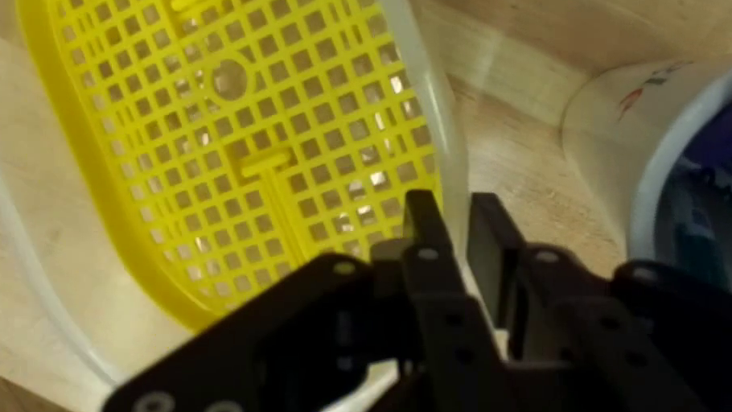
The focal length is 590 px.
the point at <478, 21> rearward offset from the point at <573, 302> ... 5.8 inches.
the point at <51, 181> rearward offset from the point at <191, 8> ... 1.6 inches.
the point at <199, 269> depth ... 11.5 inches.
